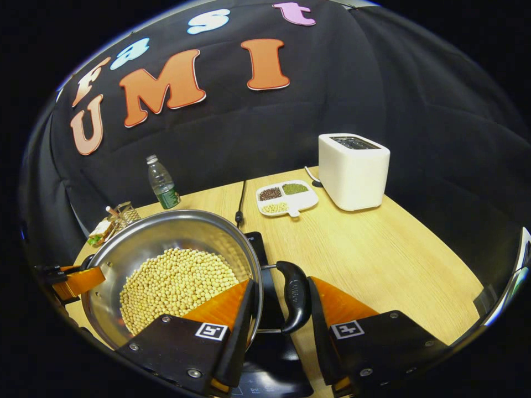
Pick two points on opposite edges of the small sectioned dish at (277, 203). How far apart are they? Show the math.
Real size ≈ 16.4 cm
Edges: (257, 205), (316, 194)
Apparent size = √((316 - 257)² + (205 - 194)²) = 60 px
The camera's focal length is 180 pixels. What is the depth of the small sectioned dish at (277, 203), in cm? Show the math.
Depth = focal length · real size / apparent size = 180 · 16.4 / 60 = 49.2 cm
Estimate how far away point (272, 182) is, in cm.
61.0
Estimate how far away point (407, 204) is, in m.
0.694
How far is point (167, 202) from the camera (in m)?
0.440
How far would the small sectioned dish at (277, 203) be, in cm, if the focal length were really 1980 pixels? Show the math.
Depth = focal length · real size / apparent size = 1980 · 16.4 / 60 = 541.2 cm
